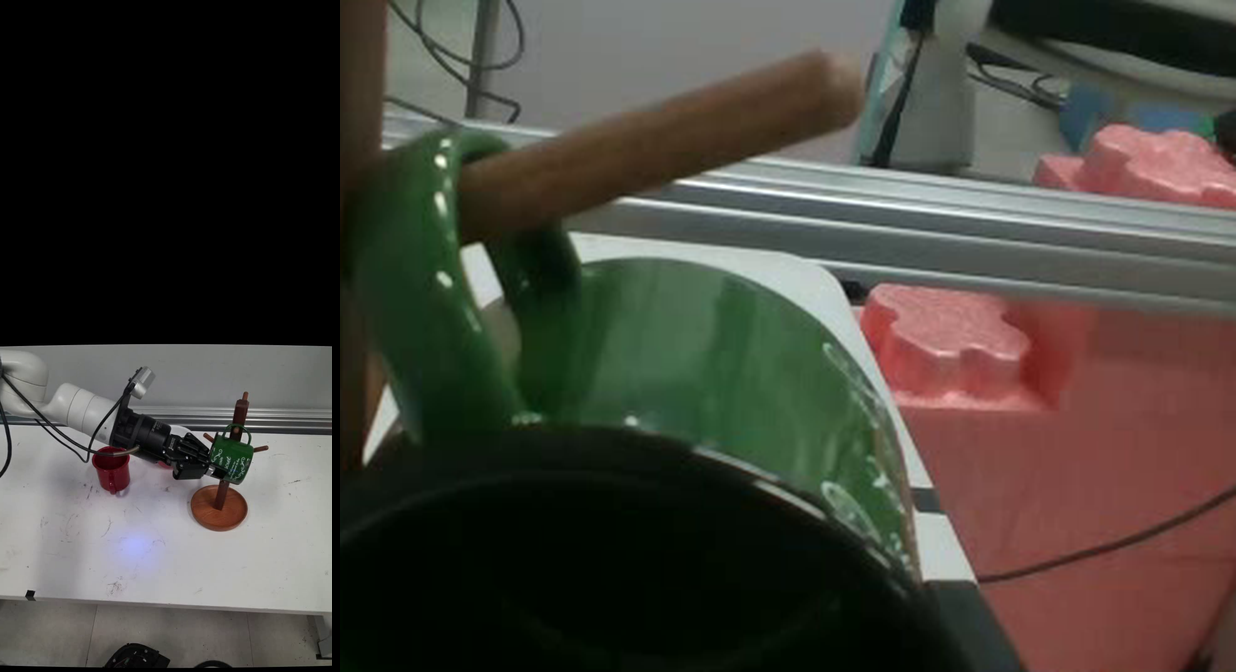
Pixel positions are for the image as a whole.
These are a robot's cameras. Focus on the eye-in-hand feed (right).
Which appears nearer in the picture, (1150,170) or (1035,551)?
(1150,170)

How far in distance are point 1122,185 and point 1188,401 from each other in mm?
190

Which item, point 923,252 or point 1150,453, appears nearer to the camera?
point 923,252

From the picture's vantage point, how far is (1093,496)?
128.1cm

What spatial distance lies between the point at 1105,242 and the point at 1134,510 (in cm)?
32.9

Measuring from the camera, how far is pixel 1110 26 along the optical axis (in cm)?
161.5

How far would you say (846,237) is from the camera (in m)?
1.01

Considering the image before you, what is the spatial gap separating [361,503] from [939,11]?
160.4cm

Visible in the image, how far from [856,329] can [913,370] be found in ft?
1.48

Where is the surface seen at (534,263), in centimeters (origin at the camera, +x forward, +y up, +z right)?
(17.5, 0.9, -3.0)

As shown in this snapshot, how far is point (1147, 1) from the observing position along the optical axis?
1.60 metres

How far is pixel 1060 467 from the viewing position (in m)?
1.25

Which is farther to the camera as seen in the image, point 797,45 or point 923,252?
point 797,45

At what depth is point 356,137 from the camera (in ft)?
0.52

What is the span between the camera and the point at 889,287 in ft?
4.11

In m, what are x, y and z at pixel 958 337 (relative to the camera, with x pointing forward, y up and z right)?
(1.202, -0.001, 0.134)

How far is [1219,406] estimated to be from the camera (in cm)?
125.4
